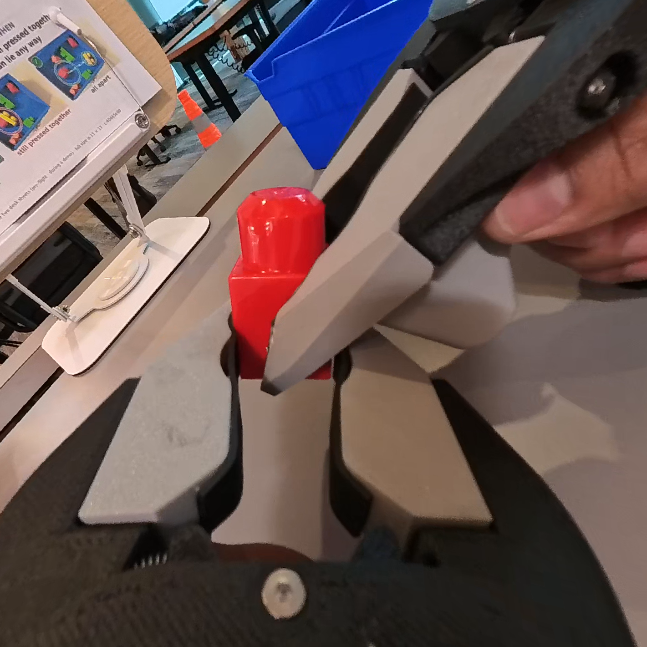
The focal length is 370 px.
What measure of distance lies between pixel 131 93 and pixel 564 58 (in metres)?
0.361

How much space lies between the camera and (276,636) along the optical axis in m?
0.044

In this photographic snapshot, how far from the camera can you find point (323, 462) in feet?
0.579

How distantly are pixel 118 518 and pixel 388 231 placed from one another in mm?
75

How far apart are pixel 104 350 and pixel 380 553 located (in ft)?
1.187

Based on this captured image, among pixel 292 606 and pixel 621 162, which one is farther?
pixel 621 162

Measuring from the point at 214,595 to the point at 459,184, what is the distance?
79 millimetres

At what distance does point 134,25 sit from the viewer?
319 millimetres

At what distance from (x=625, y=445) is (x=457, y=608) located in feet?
0.399

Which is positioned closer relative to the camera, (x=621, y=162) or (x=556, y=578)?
(x=556, y=578)

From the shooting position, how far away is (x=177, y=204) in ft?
1.676

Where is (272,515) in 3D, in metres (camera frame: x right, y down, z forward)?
(-0.025, 0.092, 0.170)

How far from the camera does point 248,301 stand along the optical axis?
0.109 metres

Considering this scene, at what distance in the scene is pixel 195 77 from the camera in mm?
3697

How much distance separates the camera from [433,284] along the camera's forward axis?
0.329 ft

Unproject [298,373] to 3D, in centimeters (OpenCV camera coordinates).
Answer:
(-0.8, 1.5, 10.8)

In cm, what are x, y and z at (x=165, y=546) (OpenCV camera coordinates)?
(-2.9, 4.0, 6.2)

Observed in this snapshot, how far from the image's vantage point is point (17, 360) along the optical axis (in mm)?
435

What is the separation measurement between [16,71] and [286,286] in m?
0.323

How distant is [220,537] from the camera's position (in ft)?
0.569
